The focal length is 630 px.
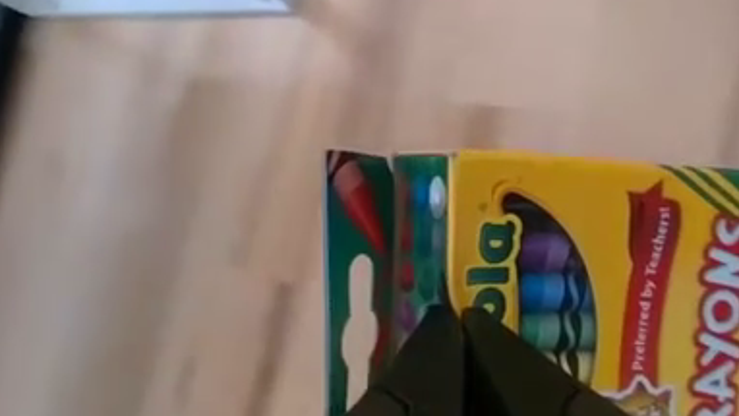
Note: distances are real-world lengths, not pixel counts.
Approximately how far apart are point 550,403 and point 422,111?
0.174 meters

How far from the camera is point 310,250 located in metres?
0.246

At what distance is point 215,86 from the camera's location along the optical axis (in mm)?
295

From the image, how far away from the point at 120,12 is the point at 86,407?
0.203 metres

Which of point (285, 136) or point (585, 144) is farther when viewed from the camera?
point (285, 136)

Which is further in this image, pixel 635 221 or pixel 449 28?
pixel 449 28

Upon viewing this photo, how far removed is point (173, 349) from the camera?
0.273m

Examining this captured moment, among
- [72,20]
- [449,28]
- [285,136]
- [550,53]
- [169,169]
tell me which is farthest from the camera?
[72,20]

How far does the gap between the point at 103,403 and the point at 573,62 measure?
24.8cm

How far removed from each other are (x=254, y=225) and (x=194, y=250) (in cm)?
3.5

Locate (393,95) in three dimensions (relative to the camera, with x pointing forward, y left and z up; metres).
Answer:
(0.241, -0.010, 0.043)

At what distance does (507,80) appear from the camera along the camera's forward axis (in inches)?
8.55

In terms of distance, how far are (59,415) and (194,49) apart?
0.187 meters

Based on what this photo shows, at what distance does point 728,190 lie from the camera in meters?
0.122

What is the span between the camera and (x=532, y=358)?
0.081 metres

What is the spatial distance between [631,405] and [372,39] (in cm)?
17.8

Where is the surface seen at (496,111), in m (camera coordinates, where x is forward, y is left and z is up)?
(0.217, -0.044, 0.033)

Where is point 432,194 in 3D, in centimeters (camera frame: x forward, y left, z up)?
(10.8, -1.1, 0.2)

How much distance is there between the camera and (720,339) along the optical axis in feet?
0.402

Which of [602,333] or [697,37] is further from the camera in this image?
[697,37]

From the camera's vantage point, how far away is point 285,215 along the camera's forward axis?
25.6 centimetres

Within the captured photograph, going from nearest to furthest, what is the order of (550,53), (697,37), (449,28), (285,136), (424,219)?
1. (424,219)
2. (697,37)
3. (550,53)
4. (449,28)
5. (285,136)

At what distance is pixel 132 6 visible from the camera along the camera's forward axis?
339mm
